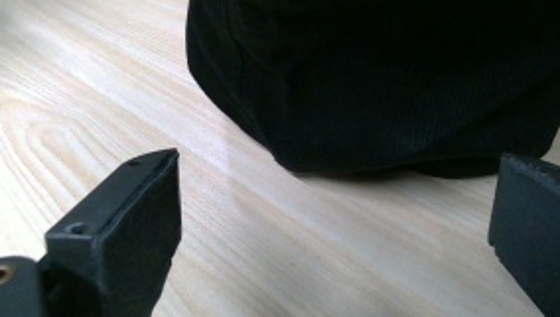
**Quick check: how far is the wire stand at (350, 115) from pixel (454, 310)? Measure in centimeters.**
This image doesn't seem to have a wire stand in it.

